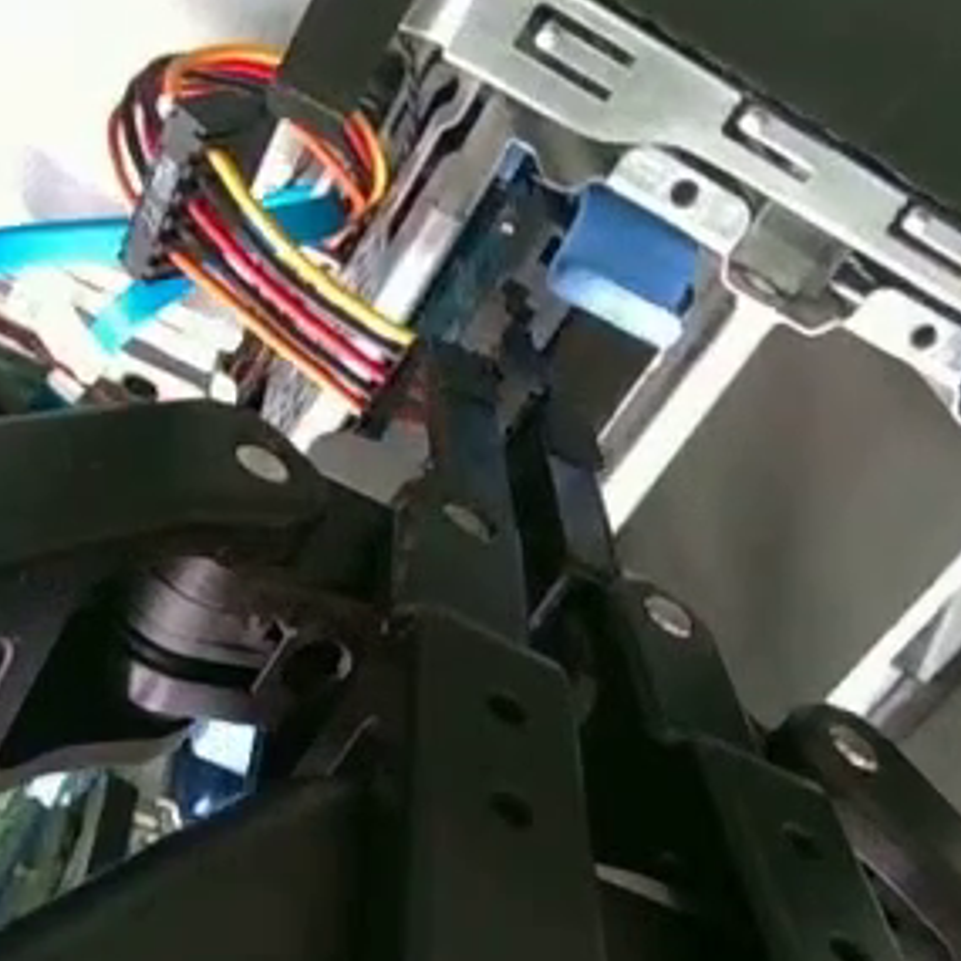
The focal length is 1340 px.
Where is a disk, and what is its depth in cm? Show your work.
Position in the image: (618, 271)
Endpoints: (564, 233), (691, 296)
Size in pixels = √((691 − 564)² + (296 − 233)²) = 142 px
Actual size ≈ 1.7 cm
Distance = focal length × actual size / size in pixels = 1340 × 1.7 / 142 = 16.0 cm
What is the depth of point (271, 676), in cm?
10.7
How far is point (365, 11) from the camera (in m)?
0.13
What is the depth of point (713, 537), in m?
0.28
